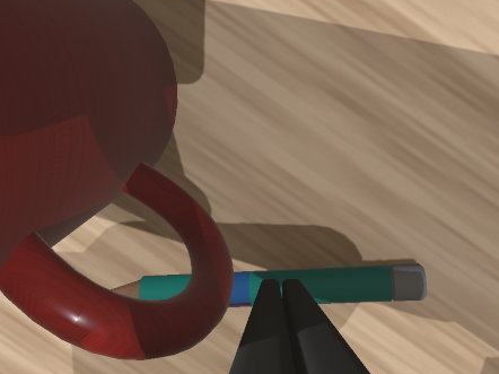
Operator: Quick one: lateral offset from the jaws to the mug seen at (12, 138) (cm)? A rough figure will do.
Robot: 4 centimeters left
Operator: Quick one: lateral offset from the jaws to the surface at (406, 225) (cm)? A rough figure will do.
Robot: 4 centimeters right
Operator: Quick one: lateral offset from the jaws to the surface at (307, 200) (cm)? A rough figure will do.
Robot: 1 centimeter right
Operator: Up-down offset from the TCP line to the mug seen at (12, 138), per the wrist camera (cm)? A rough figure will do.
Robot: 6 centimeters up
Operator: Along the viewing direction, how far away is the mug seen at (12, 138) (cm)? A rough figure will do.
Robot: 8 centimeters
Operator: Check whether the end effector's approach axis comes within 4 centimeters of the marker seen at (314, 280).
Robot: Yes
